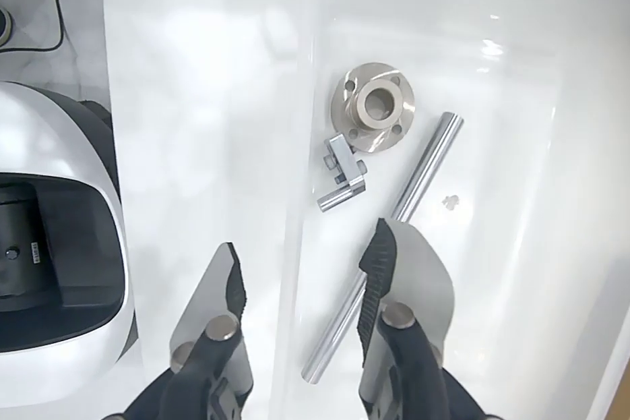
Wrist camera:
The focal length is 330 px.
Suppose the shiny steel rod at (450, 125) is to be moved into the small grey bracket at (339, 160)'s column of the photo. Is the needed shift toward the left?
A. no
B. yes
B

If we want the shiny steel rod at (450, 125) and the small grey bracket at (339, 160) less likely to touch, which way should the shiny steel rod at (450, 125) be nudged sideways in the picture, left or right?
A. right
B. left
A

